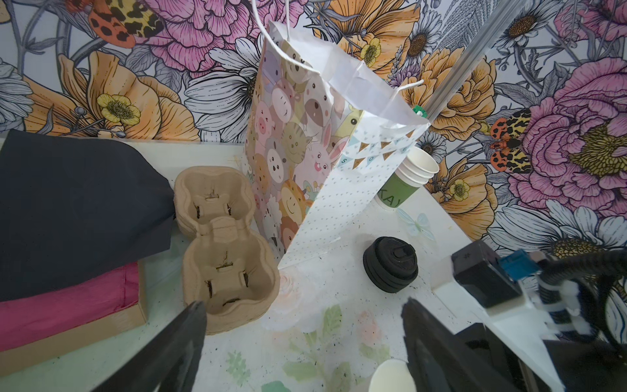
Pick the tan pulp cup carrier as your reference: is the black cloth @ (88, 200) to the left or to the right in the frame? left
Answer up or down. In the frame, which way is the tan pulp cup carrier from the black cloth @ (88, 200)? down
